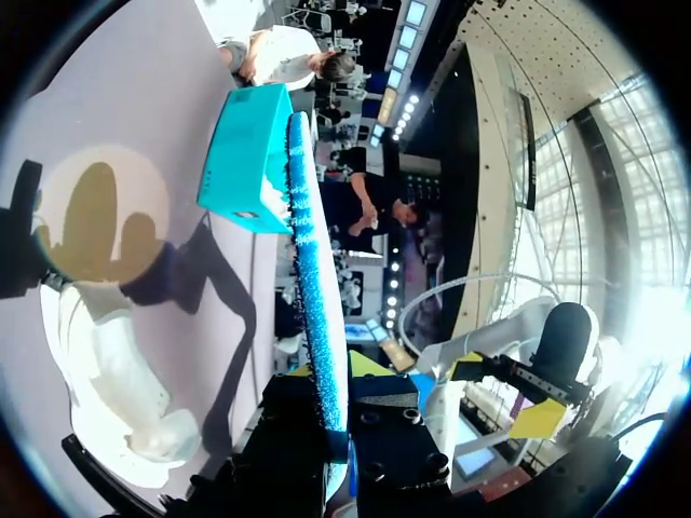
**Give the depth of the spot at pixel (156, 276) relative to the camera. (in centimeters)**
26.5 centimeters from the camera.

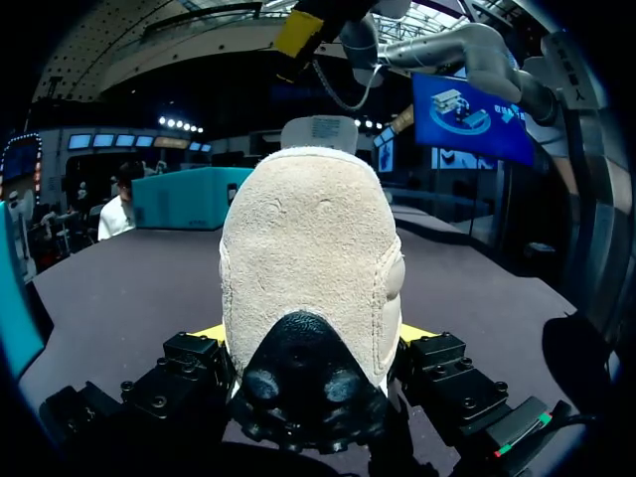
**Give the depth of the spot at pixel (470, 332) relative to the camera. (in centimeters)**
13.7 centimeters from the camera.

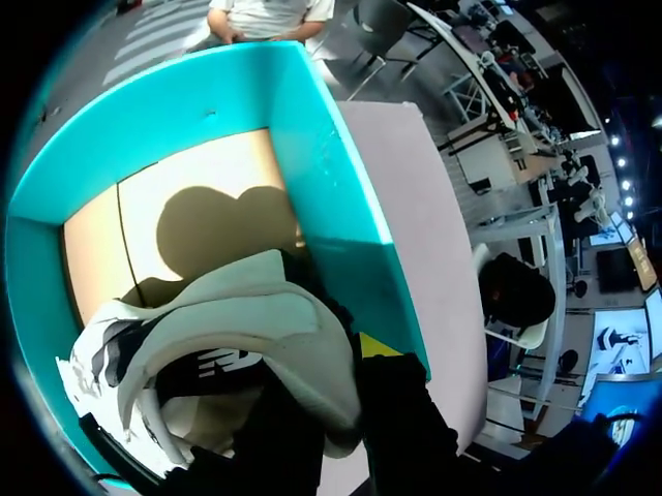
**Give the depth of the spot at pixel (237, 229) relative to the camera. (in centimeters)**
21.3 centimeters from the camera.

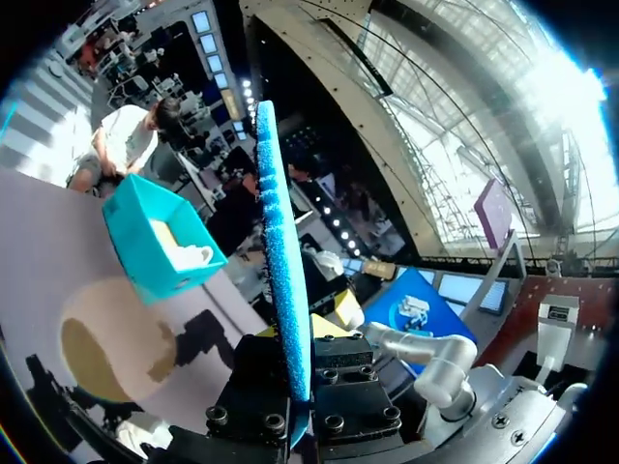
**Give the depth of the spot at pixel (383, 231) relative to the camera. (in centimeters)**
629.5 centimeters from the camera.

